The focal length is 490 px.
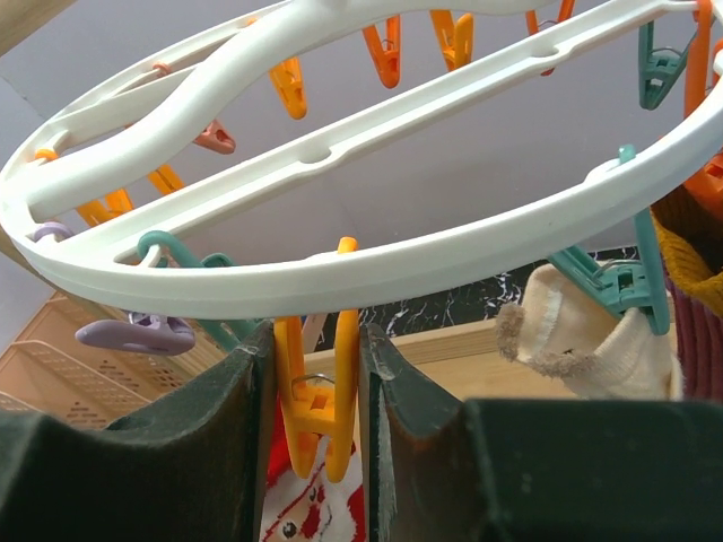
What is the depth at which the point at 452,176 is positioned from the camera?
2.195 ft

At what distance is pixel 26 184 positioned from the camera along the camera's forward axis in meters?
0.185

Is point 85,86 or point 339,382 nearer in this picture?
point 339,382

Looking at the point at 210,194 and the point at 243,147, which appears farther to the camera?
the point at 243,147

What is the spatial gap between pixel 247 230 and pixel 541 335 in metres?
0.725

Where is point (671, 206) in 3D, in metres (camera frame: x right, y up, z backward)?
(0.127, 0.027, -0.204)

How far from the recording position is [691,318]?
21.3 centimetres

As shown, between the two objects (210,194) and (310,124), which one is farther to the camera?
(310,124)

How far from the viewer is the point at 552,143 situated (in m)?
0.599

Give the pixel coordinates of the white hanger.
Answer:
(372, 265)

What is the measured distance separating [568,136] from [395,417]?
59.2cm

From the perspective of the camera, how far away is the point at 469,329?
2.055 feet

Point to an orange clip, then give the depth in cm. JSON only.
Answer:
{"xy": [315, 412], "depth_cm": 13.9}

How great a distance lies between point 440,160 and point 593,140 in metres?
0.184

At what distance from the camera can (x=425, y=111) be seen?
183 mm

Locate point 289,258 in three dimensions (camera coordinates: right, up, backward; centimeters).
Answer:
(-13.0, 2.3, -87.9)

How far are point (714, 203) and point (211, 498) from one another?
0.212m

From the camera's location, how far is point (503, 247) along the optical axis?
0.382 ft

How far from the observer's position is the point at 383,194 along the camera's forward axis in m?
0.724
